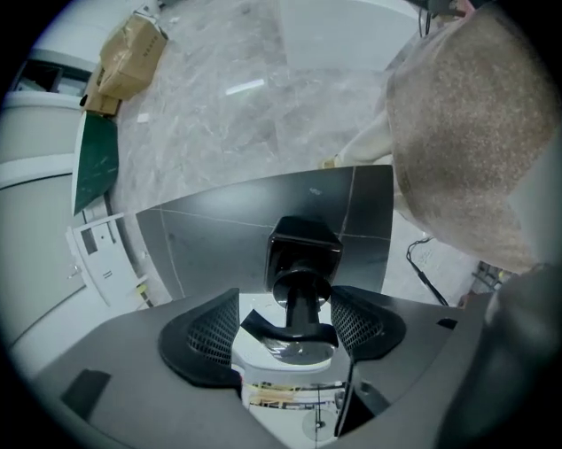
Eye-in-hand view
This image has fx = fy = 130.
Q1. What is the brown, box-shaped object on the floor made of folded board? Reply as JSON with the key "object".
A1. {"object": "cardboard box"}

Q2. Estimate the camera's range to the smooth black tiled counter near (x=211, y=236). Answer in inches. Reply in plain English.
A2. The distance from the camera to the smooth black tiled counter near (x=211, y=236) comes out to 7.7 inches.

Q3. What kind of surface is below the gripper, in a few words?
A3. A dark tiled surface

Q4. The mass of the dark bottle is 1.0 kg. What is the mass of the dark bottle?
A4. The dark bottle has a mass of 1.0 kg.

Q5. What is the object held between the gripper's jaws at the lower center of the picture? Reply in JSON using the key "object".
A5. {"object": "black bottle"}

